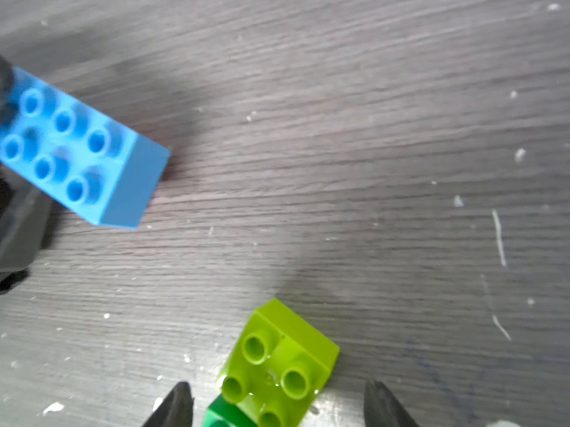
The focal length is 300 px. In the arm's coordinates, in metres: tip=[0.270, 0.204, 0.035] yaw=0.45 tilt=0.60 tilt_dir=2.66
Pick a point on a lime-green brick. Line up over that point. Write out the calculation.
Lime-green brick: at (282, 368)
Where the gripper would land: (291, 396)
Offset right in the picture: about -0.005 m
Offset up in the picture: about 0.007 m
Picture right, in the arm's axes = (cos(yaw), sin(yaw)) = (cos(0.45), sin(0.45)) = (0.900, 0.435)
Picture up, in the arm's axes = (-sin(yaw), cos(yaw)) = (-0.435, 0.900)
Move = offset right * picture right + offset up * picture up = -0.005 * (0.900, 0.435) + 0.007 * (-0.435, 0.900) = (-0.008, 0.004) m
Target = tip + move = (0.270, 0.204) + (-0.008, 0.004) = (0.262, 0.208) m
Distance to move = sqrt((-0.008)^2 + 0.004^2) = 0.009 m
Lined up before moving (within 0.02 m)? 0.009 < 0.02, so yes
